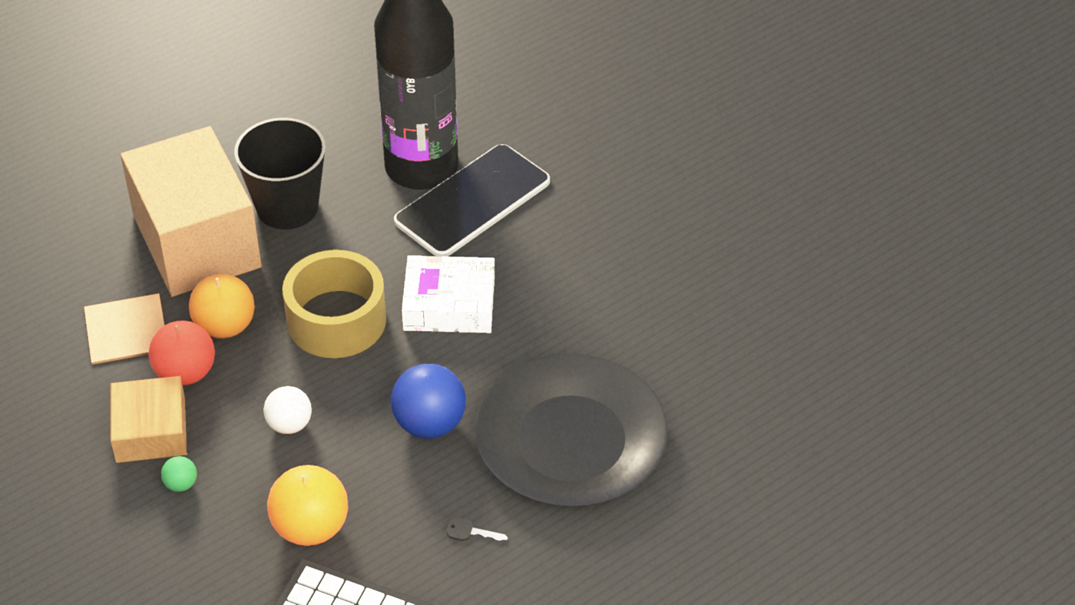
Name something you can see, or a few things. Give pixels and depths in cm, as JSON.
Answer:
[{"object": "phone", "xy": [471, 200], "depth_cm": 199.4}, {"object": "ball", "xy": [287, 410], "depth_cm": 177.5}]

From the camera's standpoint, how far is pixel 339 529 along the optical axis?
67.29 inches

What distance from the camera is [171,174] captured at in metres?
1.904

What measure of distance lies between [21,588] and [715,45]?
94.8 cm

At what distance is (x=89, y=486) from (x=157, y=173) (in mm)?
321

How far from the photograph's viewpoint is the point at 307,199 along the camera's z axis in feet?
6.400

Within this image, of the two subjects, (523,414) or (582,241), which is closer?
(523,414)

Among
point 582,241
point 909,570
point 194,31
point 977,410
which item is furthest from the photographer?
point 194,31

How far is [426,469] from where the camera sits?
177.9 cm

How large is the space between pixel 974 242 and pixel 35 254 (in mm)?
927

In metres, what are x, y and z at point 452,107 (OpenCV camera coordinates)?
(-0.084, -0.193, 1.963)

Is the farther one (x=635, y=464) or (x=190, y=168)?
(x=190, y=168)

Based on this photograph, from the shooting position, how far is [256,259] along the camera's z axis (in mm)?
1931

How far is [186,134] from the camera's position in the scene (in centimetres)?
194.1

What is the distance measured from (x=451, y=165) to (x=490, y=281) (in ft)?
0.581

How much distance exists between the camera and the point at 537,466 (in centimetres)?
177.7

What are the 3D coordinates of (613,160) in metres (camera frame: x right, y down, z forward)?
(0.078, -0.147, 2.045)

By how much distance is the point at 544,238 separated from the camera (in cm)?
197.1
